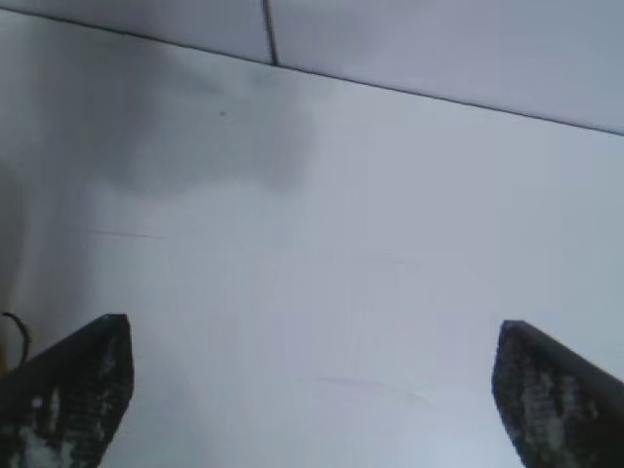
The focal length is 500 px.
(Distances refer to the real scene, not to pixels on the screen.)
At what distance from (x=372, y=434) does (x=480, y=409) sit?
62 millimetres

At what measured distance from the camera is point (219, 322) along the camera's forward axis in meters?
0.288

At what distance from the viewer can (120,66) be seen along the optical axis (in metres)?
0.305

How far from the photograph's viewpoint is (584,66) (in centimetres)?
25.2

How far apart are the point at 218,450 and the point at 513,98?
0.860ft

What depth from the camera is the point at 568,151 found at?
0.302m

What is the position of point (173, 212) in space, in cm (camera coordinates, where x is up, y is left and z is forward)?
(0.7, 8.4, 29.5)

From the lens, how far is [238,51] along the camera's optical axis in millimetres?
306

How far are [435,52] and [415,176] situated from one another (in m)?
0.071

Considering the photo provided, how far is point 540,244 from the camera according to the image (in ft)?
0.969

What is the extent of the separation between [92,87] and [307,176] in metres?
0.140

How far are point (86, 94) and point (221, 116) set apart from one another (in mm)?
82

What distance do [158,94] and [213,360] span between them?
161 millimetres

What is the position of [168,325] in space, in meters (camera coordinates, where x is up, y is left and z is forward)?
(-0.058, 0.084, 0.288)

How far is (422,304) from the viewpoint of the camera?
29.1 centimetres

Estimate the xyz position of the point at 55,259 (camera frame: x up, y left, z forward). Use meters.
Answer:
(-0.021, 0.150, 0.291)

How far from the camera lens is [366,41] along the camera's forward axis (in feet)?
0.881

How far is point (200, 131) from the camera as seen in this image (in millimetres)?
301
